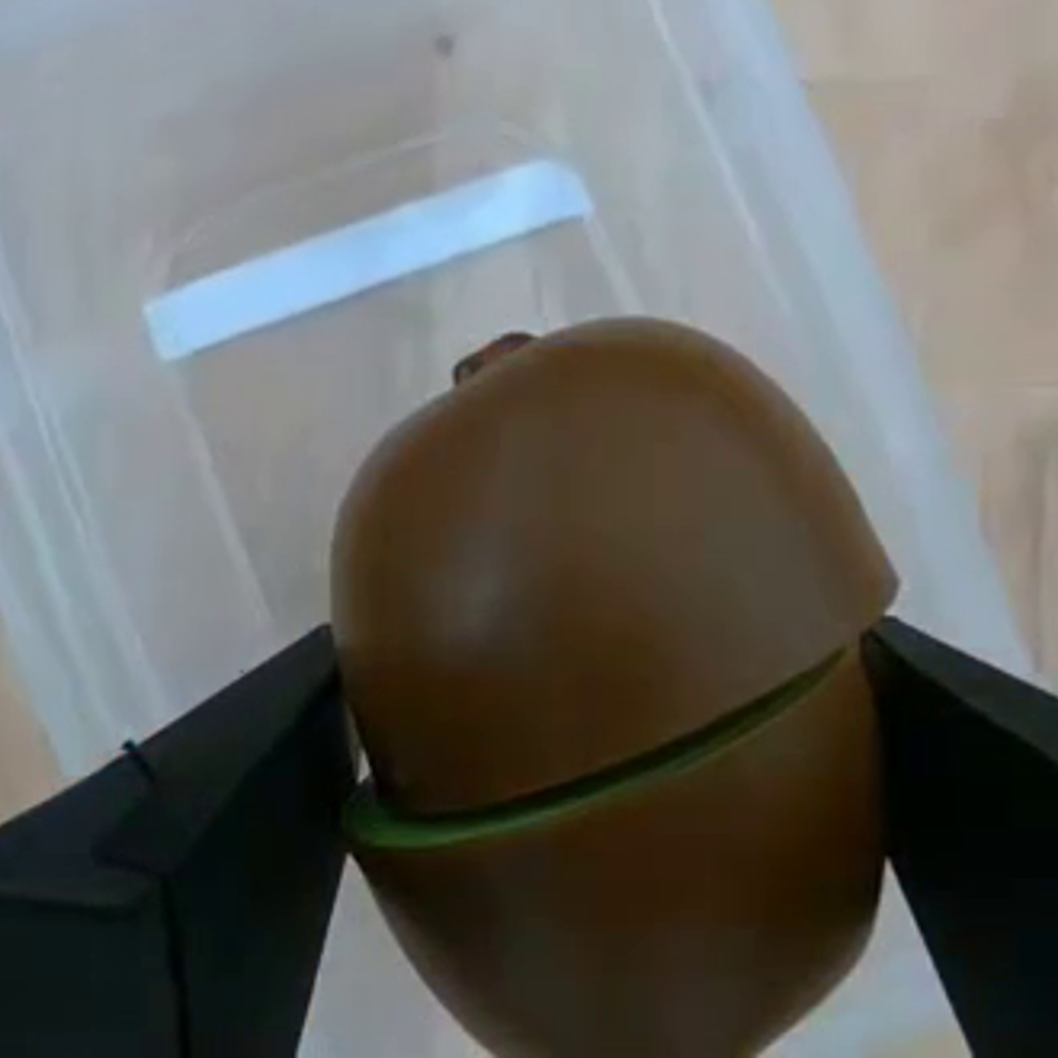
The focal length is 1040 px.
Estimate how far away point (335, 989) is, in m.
0.18
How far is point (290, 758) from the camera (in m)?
0.08
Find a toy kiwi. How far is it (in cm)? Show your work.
Location: (610, 572)
Endpoints: (347, 687), (867, 687)
Span in the image = 867 - 347 = 520 px
Physical span ≈ 4.5 cm
Distance from the camera = focal length × physical span / span in the image = 1040 × 4.5 / 520 = 9.0 cm
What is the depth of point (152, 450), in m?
0.19
